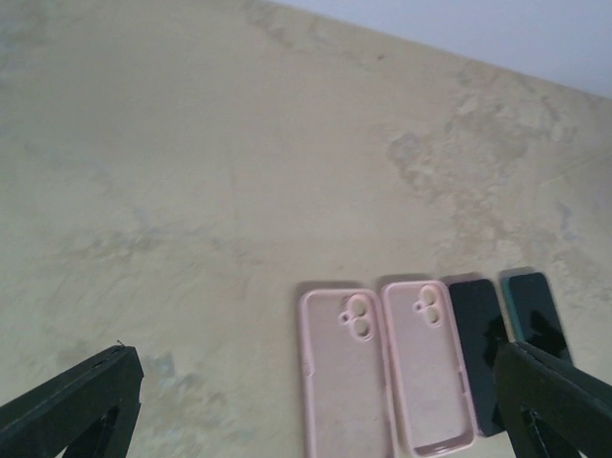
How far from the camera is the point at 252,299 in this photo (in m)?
0.316

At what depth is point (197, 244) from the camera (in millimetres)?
313

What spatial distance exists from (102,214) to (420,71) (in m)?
0.407

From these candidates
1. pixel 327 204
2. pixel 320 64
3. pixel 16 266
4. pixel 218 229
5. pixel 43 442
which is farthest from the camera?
pixel 320 64

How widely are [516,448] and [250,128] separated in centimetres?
33.2

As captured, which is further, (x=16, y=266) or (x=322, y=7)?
(x=322, y=7)

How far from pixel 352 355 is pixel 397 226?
141 mm

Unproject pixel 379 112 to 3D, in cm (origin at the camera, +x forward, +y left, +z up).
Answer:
(43.9, -8.4, 13.3)

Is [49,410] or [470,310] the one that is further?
[470,310]

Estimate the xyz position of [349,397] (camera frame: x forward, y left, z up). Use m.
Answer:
(0.321, -0.036, -0.140)

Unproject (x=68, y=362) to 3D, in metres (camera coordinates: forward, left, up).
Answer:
(0.256, 0.157, -0.089)

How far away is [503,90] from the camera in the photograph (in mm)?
552

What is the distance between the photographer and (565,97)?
0.618 metres

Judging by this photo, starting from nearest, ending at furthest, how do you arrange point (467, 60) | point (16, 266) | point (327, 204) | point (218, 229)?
point (16, 266) < point (218, 229) < point (327, 204) < point (467, 60)

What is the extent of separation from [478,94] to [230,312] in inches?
17.57

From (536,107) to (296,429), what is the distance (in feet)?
1.845

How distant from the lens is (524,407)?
8.1 centimetres

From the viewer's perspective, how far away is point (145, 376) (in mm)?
270

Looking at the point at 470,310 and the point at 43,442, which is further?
the point at 470,310

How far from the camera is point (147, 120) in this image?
0.329m

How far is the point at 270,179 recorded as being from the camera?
35.7 cm

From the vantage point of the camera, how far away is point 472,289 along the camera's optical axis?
400 mm

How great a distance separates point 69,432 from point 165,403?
0.734 feet
